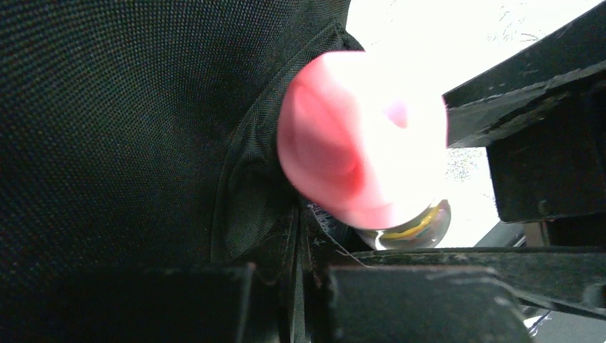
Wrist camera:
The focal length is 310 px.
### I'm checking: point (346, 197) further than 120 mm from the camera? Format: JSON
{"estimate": false}

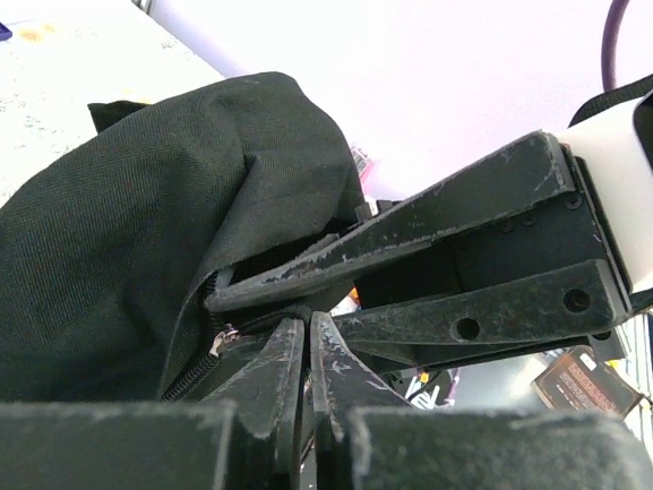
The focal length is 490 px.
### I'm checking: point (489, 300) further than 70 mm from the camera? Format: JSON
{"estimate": true}

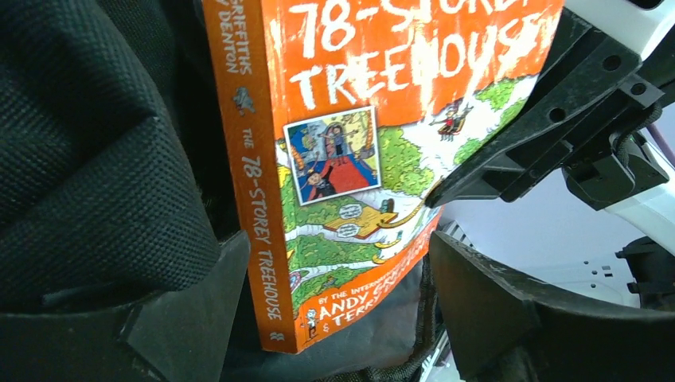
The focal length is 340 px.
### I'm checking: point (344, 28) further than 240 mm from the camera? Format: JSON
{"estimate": false}

